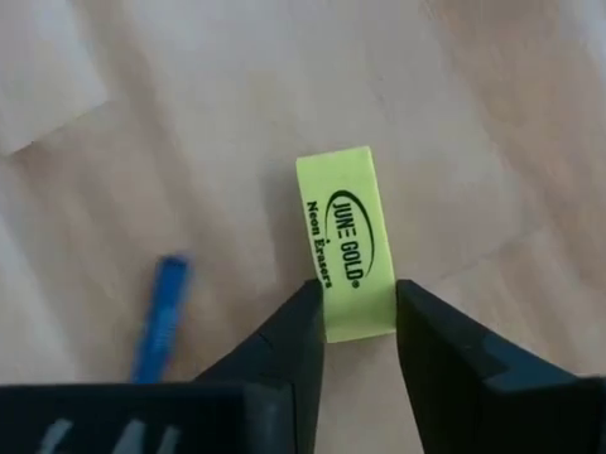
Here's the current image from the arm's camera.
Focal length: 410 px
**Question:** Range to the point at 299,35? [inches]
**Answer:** 4 in

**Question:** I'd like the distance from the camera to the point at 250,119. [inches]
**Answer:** 5 in

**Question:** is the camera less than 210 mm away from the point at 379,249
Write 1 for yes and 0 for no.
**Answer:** 1

